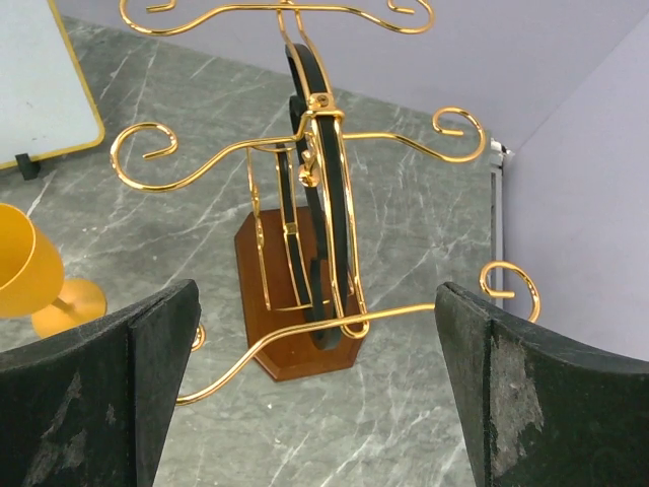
| closer: pixel (40,141) or pixel (380,70) | pixel (40,141) |
| pixel (581,283) camera range | 44.4 cm |
| pixel (587,78) z distance from camera | 52.9 cm |
| lens-to-pixel (488,441) distance | 9.9 cm |
